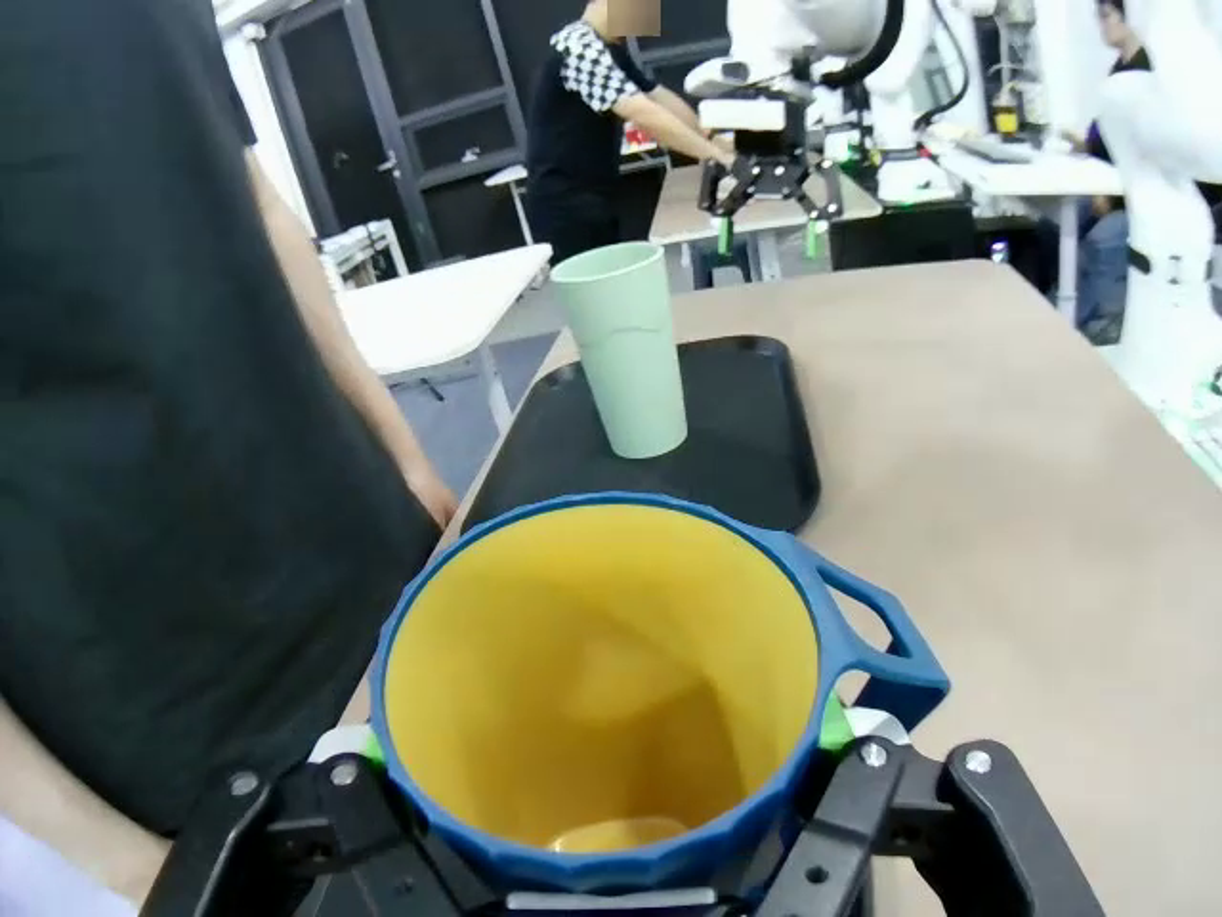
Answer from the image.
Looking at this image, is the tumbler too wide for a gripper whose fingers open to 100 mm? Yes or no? no
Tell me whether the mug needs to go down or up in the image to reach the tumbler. up
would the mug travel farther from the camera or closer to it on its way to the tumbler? farther
